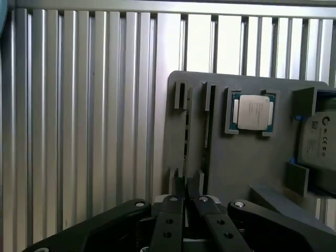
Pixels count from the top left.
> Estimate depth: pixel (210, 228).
Close to 8.1 cm.
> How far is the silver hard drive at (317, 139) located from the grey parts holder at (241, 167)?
Approximately 9.0 cm.
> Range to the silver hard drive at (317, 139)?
I'd estimate 22.8 cm.
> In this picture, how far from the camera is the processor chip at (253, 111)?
The processor chip at (253, 111) sits about 24.9 cm away.
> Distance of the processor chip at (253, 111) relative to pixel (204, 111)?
I get 5.8 cm.
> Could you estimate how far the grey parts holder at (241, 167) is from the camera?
Its depth is about 26.5 cm.
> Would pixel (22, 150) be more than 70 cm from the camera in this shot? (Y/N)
N
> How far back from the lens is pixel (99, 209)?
It's roughly 27.2 cm from the lens.
